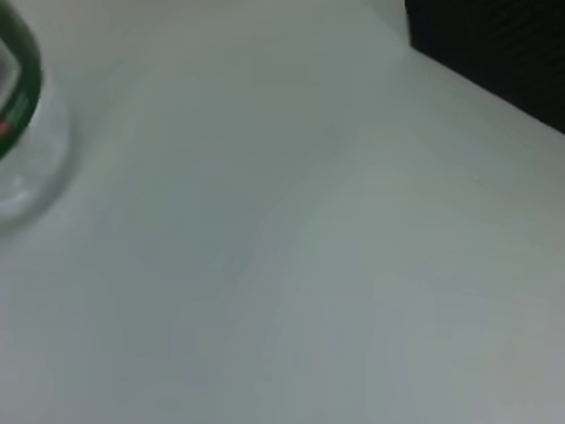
Please report the distance between the lens and the spot at column 152, row 303.

Approx. 26.3 centimeters.

The spot at column 298, row 247 — depth?

Approx. 26.2 centimeters.

From where this photo was taken, how far away is the spot at column 518, row 182?

Approx. 25.8 centimeters.

Is the separation between the spot at column 456, row 419 and the camera under 10 centimeters?

No.

the depth at the spot at column 548, row 166?

Approx. 25.8 centimeters.

